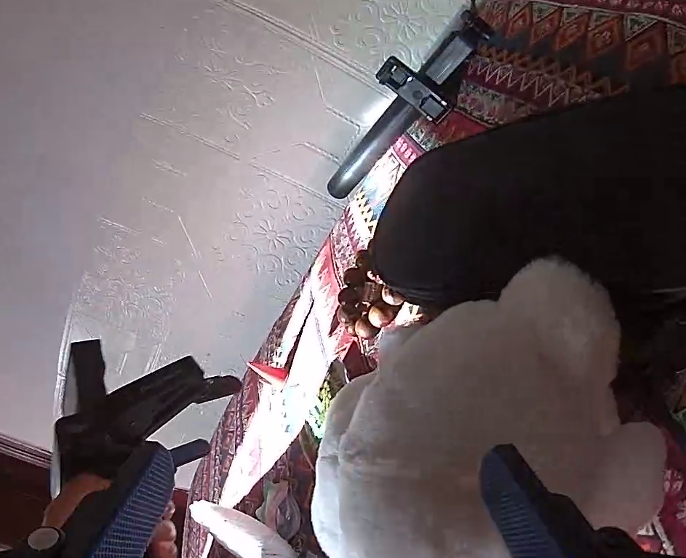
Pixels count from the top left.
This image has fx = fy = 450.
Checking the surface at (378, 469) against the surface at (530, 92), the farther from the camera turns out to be the surface at (530, 92).
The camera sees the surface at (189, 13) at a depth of 0.44 m.
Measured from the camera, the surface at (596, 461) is 0.12 m away.
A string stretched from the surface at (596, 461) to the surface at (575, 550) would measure 0.07 m.
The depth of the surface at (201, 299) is 0.66 m.
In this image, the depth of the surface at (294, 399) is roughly 0.46 m.
